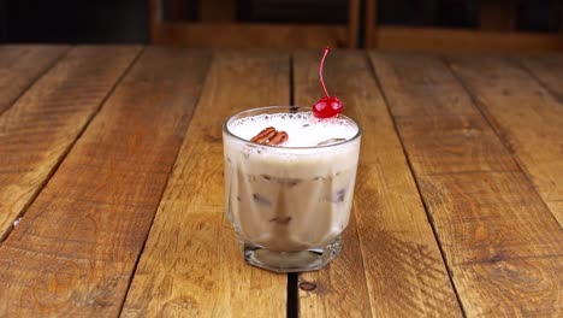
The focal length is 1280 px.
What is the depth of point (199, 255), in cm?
81.8
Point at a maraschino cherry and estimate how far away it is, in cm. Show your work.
Position in the image: (327, 100)
Endpoints: (325, 48), (327, 117)
Apparent size = √((327 − 325)² + (117 − 48)²) = 69 px
Physical size ≈ 4.4 cm
Distance from the camera = focal length × physical size / apparent size = 1280 × 4.4 / 69 = 81.6 cm
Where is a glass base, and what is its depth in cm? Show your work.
Position in the image: (290, 257)
Endpoints: (243, 257), (339, 252)
Apparent size = √((339 − 243)² + (257 − 252)²) = 96 px
Physical size ≈ 6.1 cm
Distance from the camera = focal length × physical size / apparent size = 1280 × 6.1 / 96 = 81.3 cm
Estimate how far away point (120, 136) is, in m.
1.05
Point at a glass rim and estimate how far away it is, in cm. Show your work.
Position in the image: (290, 111)
Endpoints: (223, 123), (361, 134)
Apparent size = √((361 − 223)² + (134 − 123)²) = 138 px
Physical size ≈ 9.1 cm
Distance from the camera = focal length × physical size / apparent size = 1280 × 9.1 / 138 = 84.4 cm
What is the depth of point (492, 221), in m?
0.88
